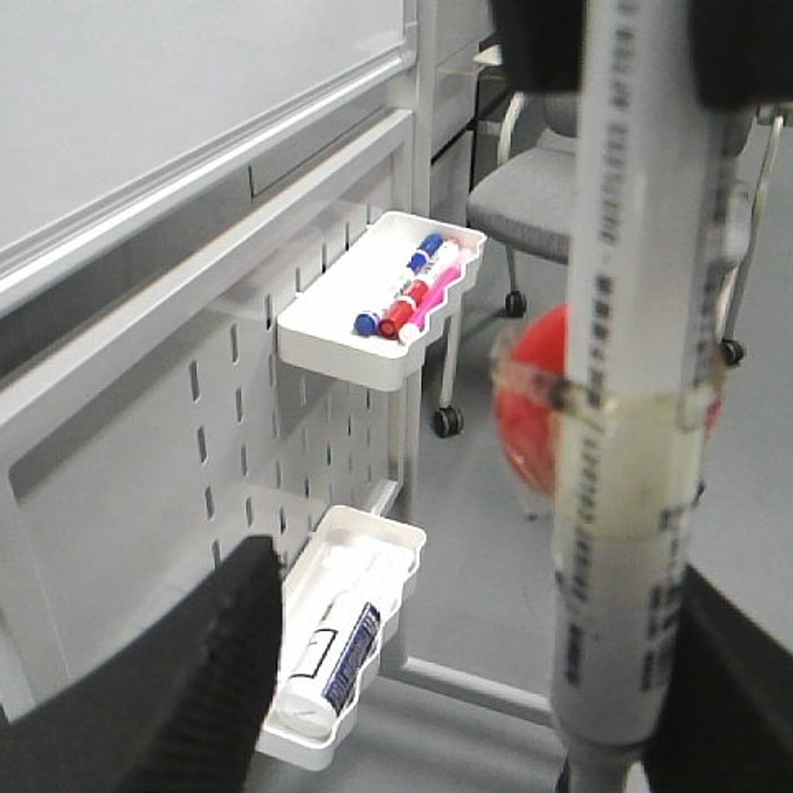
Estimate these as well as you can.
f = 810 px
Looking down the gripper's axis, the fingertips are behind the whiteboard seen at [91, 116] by 22 cm.
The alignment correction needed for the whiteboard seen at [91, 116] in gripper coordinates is 13 cm left and 5 cm up.
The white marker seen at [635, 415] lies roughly 5 cm from the fingertips.
